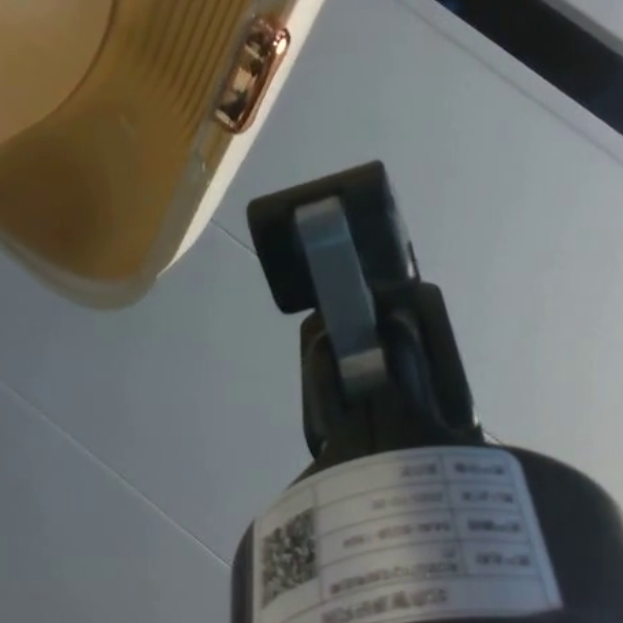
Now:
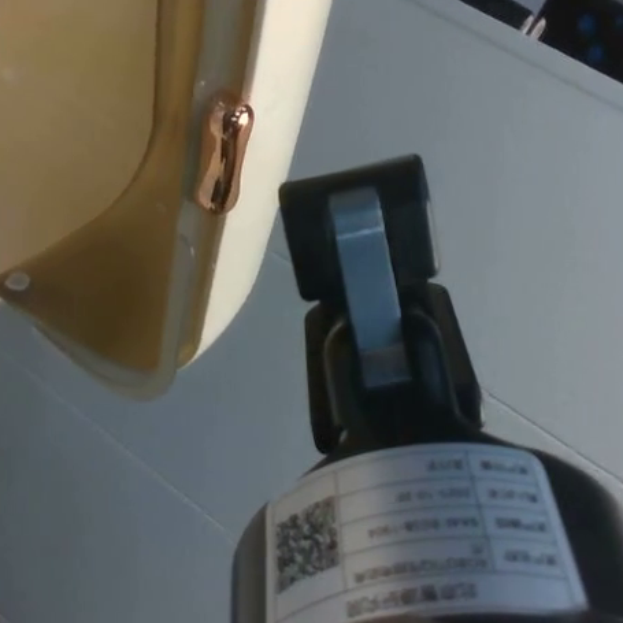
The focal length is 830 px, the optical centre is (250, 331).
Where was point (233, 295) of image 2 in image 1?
[205, 217]
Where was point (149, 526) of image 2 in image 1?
[2, 442]
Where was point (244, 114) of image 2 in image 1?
[283, 40]
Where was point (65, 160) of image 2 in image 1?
[6, 57]
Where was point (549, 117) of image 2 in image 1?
[422, 64]
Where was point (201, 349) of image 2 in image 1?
[173, 264]
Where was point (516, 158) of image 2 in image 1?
[389, 101]
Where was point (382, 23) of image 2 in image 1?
out of view
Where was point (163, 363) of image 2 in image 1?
[141, 274]
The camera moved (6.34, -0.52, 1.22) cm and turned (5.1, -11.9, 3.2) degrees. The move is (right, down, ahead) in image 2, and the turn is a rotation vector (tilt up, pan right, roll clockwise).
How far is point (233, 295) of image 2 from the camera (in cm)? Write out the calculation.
In image 1: (205, 217)
Lens distortion: small
Corrected for the turn = (205, 217) rotated by (-5.1, 11.9, -3.2) degrees = (374, 289)
Shift in x = 374 - 233 = 141 px
Pixels from centre = 374 - 250 = 124 px
Depth = (focal length · move right - pixels from centre · move ahead) / shift = (830 · 6.34 - 124 · 1.22) / 141 = (5262.2 - 151.28) / 141 = 5110.92 / 141 = 36.2 cm
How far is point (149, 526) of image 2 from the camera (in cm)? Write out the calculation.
In image 1: (2, 442)
Lens distortion: small
Corrected for the turn = (2, 442) rotated by (-5.1, 11.9, -3.2) degrees = (187, 521)
Shift in x = 187 - 149 = 38 px
Pixels from centre = 187 - 250 = -63 px
Depth = (focal length · move right - pixels from centre · move ahead) / shift = (830 · 6.34 - (-63) · 1.22) / 38 = (5262.2 - (-76.86)) / 38 = 5339.06 / 38 = 140.5 cm
